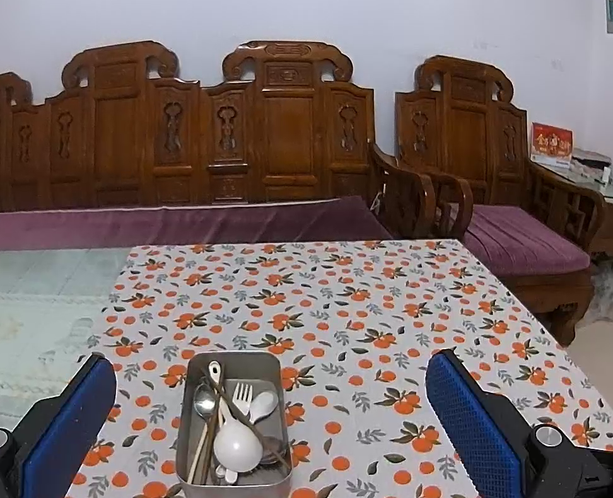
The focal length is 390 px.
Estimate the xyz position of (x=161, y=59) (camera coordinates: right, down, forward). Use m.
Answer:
(-0.566, -0.764, 1.345)

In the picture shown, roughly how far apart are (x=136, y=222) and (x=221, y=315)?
32.01 inches

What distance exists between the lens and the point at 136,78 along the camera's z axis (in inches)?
53.25

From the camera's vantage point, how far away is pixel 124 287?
2.369ft

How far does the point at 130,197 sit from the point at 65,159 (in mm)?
352

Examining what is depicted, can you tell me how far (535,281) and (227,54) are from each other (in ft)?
4.689

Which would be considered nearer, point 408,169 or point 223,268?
point 223,268

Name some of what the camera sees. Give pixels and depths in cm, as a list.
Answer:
- steel spoon [204, 400]: 46.0 cm
- carved wooden bench [172, 147]: 144.5 cm
- white fork [243, 396]: 48.4 cm
- orange-print tablecloth [399, 323]: 67.4 cm
- metal tray [236, 493]: 33.1 cm
- white ladle [236, 446]: 38.4 cm

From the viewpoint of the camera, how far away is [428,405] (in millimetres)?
499

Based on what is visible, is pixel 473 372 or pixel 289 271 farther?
pixel 289 271

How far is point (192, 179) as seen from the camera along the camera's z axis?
1477 millimetres

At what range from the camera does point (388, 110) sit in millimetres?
1579

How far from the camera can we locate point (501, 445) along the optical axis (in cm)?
7.1

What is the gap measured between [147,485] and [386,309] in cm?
50.6

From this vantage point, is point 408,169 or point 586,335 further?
point 586,335

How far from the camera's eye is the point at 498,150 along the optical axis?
5.308ft

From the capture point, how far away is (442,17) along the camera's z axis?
1.431 m

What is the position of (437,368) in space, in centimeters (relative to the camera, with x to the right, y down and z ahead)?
(4.0, 3.5, 10.8)
